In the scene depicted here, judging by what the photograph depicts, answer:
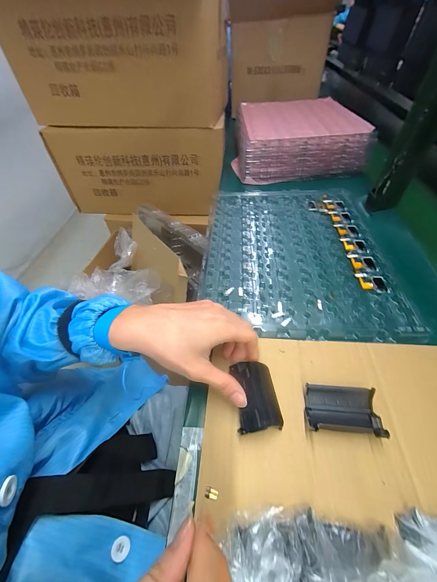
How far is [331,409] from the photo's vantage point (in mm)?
260

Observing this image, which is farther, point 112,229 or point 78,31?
point 112,229

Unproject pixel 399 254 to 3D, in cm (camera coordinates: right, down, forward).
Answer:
(30.6, -6.2, 40.8)

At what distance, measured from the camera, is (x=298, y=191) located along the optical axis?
0.55 m

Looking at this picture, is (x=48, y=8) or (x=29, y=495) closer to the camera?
(x=29, y=495)

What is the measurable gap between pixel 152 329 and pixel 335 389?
20.6cm

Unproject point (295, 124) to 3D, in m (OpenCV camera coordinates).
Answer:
(0.221, -0.483, 0.699)

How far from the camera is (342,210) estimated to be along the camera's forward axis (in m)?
0.51

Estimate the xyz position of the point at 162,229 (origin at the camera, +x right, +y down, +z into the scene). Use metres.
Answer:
(-0.165, -0.182, 0.712)

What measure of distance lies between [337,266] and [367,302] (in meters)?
0.08

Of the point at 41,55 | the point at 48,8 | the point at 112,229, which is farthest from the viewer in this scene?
the point at 112,229

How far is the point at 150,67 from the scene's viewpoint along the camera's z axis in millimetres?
577

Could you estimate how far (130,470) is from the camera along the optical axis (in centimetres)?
31.4

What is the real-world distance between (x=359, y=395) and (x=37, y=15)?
0.97 metres

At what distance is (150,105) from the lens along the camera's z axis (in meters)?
0.64

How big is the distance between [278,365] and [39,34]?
0.91 m

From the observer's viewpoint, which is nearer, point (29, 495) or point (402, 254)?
point (29, 495)

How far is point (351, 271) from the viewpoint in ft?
1.30

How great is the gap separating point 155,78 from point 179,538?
2.666ft

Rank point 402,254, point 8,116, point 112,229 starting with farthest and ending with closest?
1. point 8,116
2. point 112,229
3. point 402,254

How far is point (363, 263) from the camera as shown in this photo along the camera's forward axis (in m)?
0.40

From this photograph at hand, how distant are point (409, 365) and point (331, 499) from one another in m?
0.18

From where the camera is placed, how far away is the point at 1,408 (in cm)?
23.7
